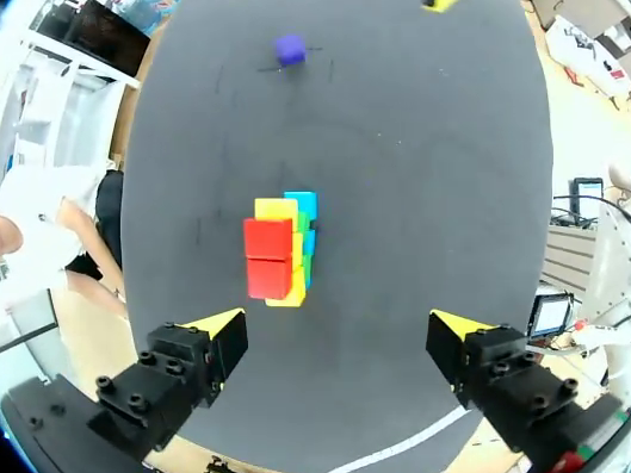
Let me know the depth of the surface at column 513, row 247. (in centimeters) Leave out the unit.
26
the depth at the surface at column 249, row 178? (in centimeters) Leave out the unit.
30
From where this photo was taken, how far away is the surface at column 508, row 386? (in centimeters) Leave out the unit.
4
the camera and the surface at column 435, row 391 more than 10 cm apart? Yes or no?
yes
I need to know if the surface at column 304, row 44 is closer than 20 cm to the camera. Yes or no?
no
